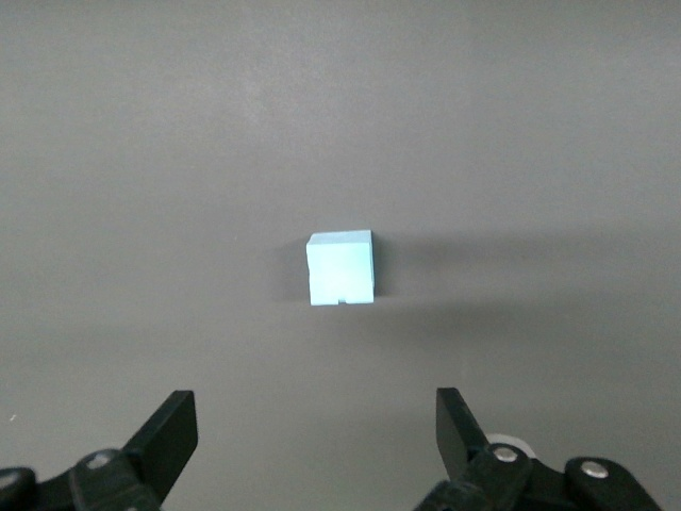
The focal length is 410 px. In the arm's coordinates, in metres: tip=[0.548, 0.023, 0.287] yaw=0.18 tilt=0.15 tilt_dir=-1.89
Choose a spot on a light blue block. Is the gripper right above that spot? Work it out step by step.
Light blue block: at (338, 256)
Where the gripper would land: (349, 275)
Error right in the image ≈ -0.010 m
Error up in the image ≈ 0.019 m
Image right, in the arm's axes = (cos(yaw), sin(yaw)) = (cos(0.18), sin(0.18)) = (0.984, 0.179)
Image up, in the arm's axes = (-sin(yaw), cos(yaw)) = (-0.179, 0.984)
Move = error right * image right + error up * image up = -0.010 * (0.984, 0.179) + 0.019 * (-0.179, 0.984) = (-0.013, 0.017) m
New position = tip + move = (0.548, 0.023) + (-0.013, 0.017) = (0.535, 0.040) m
Length of the move = sqrt((-0.013)^2 + 0.017^2) = 0.021 m
Lined up (within 0.02 m)? 0.021 >= 0.02, so no
